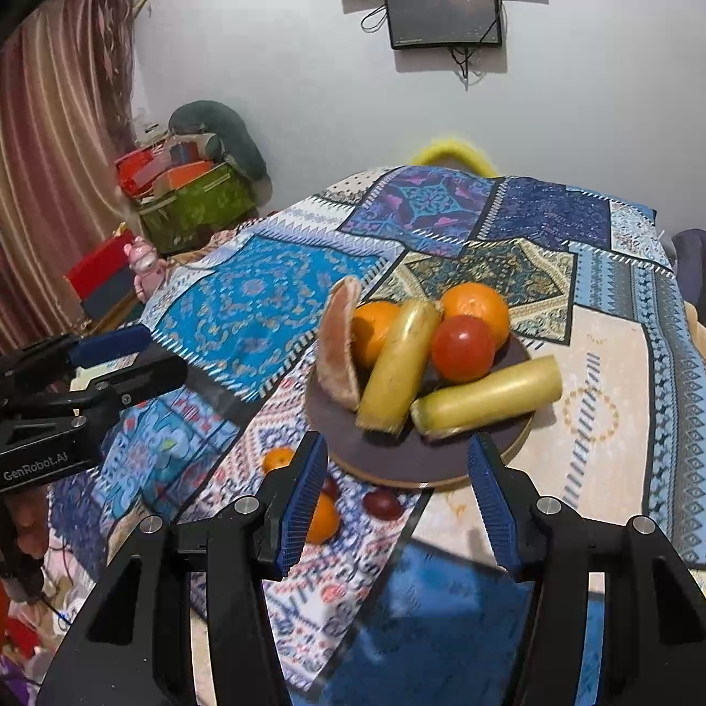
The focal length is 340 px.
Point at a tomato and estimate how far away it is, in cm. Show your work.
Position in the image: (463, 344)
Edges: (462, 315), (462, 382)
Apparent size = 382 - 315 = 67 px
True size ≈ 4.7 cm
Depth = focal length * true size / apparent size = 340 * 4.7 / 67 = 23.9 cm
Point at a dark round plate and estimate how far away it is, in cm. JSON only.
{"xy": [382, 459], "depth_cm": 23.9}
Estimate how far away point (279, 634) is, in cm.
15.3
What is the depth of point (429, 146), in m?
1.134
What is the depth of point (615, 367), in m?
0.271
